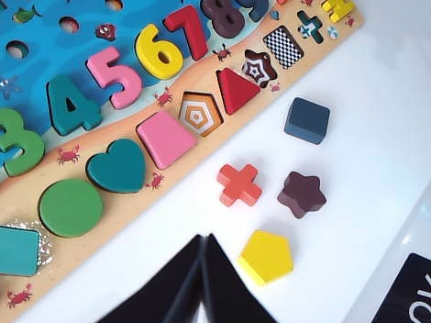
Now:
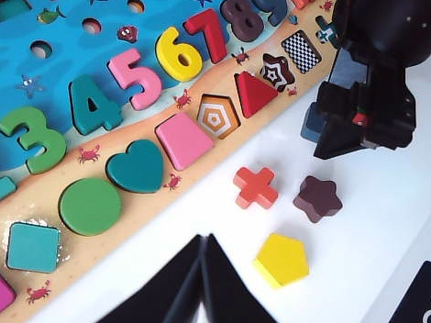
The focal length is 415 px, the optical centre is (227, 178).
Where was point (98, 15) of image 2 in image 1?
[75, 13]
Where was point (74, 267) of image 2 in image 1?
[56, 270]
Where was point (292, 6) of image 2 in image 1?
[273, 1]
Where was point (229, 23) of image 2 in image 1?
[210, 19]
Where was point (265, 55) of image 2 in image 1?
[247, 51]
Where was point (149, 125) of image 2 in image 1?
[130, 124]
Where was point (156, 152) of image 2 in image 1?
[137, 151]
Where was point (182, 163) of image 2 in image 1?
[165, 162]
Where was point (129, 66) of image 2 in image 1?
[108, 65]
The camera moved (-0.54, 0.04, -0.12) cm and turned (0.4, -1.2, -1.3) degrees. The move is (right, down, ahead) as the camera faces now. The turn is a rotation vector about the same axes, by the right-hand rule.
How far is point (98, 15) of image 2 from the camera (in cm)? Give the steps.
Same point in image 1: (75, 13)
Lens distortion: small
Corrected for the turn = (75, 13) rotated by (-0.4, 1.2, 1.3) degrees = (89, 14)
Disparity in x = 89 - 98 = -9 px, too small to triangulate
Estimated depth: about 27.7 cm
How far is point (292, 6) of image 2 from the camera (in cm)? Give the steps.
Same point in image 1: (273, 1)
Lens distortion: small
Corrected for the turn = (273, 1) rotated by (-0.4, 1.2, 1.3) degrees = (286, 5)
Disparity in x = 286 - 292 = -6 px, too small to triangulate
Estimated depth: about 36.7 cm
